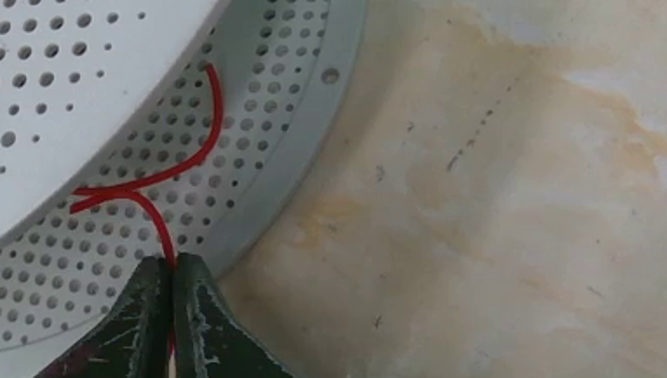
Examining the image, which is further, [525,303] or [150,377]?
[525,303]

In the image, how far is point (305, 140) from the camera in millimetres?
165

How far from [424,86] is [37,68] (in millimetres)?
87

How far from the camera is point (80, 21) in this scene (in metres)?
0.10

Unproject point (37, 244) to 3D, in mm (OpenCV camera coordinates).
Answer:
(-69, 13, 168)

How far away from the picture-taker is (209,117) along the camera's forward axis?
0.17 metres

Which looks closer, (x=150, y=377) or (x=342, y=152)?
(x=150, y=377)

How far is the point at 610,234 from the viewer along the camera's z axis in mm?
149

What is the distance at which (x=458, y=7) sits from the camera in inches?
6.67

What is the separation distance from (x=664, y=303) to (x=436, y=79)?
60 mm

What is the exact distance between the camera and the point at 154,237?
6.44 inches

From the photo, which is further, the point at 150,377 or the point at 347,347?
the point at 347,347

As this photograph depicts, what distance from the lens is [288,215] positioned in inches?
6.34

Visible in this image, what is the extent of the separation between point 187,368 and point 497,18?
10.9 centimetres

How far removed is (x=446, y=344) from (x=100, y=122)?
8.1 cm

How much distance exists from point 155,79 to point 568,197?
88 mm

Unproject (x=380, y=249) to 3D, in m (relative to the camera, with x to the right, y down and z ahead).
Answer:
(0.009, 0.012, 0.155)

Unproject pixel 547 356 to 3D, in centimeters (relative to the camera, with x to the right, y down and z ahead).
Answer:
(3.7, 3.0, 14.4)

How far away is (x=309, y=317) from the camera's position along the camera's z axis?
6.04 inches

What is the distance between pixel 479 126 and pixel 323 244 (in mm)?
40

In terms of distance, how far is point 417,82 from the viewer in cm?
16.6
